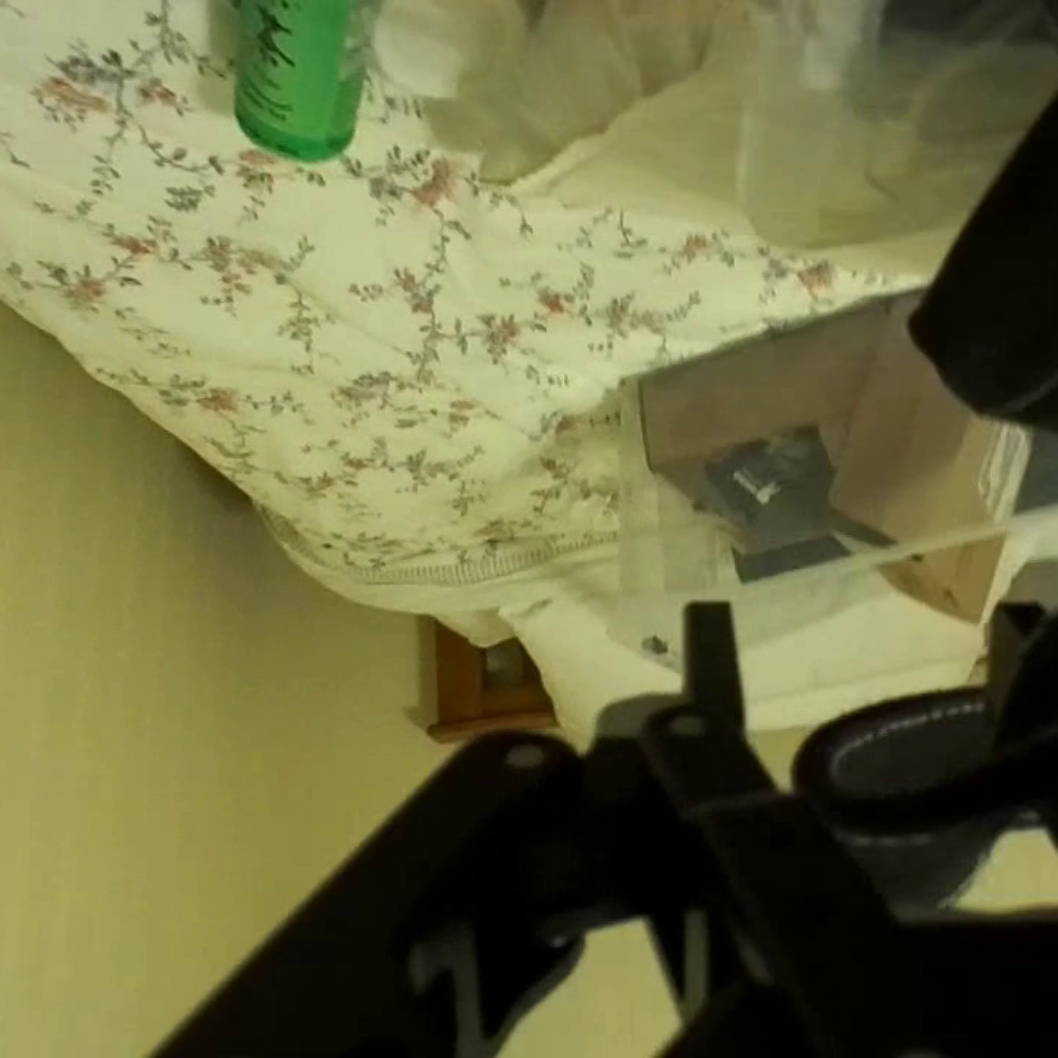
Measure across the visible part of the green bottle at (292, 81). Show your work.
True span ≈ 7.0 cm
Edge pixels: (235, 81), (365, 81)
Span in pixels = 365 − 235 = 130 px
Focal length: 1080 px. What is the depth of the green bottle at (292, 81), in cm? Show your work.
Distance = focal length × true span ÷ span in pixels = 1080 × 7.0 ÷ 130 = 58.2 cm
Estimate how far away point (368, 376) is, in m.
0.93
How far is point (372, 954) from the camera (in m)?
0.09
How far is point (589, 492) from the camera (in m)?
1.17
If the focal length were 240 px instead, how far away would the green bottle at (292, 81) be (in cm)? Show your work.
Distance = focal length × true span ÷ span in pixels = 240 × 7.0 ÷ 130 = 12.9 cm
